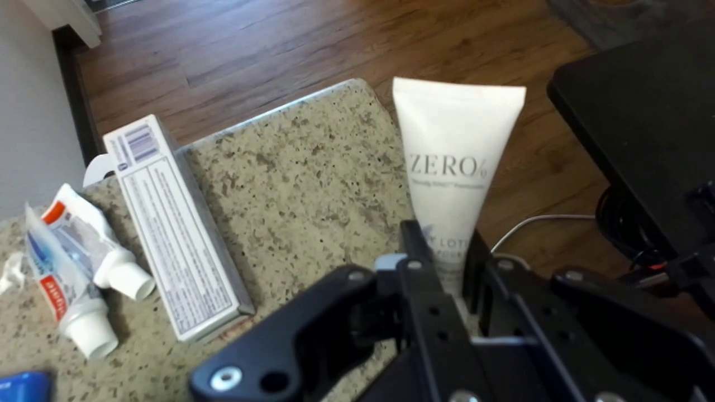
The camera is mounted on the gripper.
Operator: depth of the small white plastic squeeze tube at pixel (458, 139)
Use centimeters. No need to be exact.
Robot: 14 centimeters.
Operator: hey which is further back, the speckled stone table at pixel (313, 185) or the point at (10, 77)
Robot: The point at (10, 77).
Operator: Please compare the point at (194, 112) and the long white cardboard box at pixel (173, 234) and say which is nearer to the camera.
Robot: The long white cardboard box at pixel (173, 234).
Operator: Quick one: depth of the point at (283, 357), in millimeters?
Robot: 89 millimeters.
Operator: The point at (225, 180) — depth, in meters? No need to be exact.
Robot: 0.28 meters.
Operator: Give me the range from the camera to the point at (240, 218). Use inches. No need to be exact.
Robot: 10 inches.
